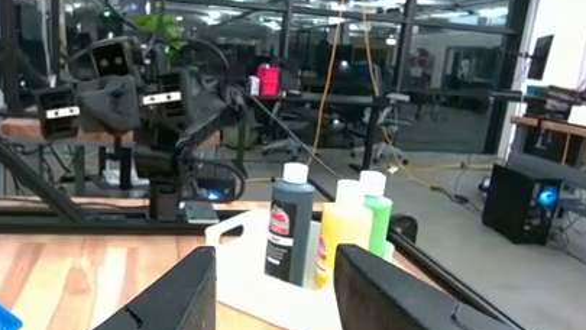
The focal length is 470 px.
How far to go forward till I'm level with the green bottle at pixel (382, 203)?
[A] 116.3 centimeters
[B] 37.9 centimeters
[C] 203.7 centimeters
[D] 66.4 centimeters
[B] 37.9 centimeters

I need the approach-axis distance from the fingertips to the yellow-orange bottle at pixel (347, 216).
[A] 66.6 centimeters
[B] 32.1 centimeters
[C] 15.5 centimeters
[B] 32.1 centimeters

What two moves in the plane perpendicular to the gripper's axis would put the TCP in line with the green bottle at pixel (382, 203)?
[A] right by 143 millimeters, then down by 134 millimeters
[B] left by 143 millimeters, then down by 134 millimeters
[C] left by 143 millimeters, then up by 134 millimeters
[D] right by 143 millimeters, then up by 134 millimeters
[A] right by 143 millimeters, then down by 134 millimeters

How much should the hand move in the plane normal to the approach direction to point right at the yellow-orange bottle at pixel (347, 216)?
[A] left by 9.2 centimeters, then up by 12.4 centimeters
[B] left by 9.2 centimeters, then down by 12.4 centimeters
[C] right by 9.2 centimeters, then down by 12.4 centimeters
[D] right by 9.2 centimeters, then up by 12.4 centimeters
[C] right by 9.2 centimeters, then down by 12.4 centimeters

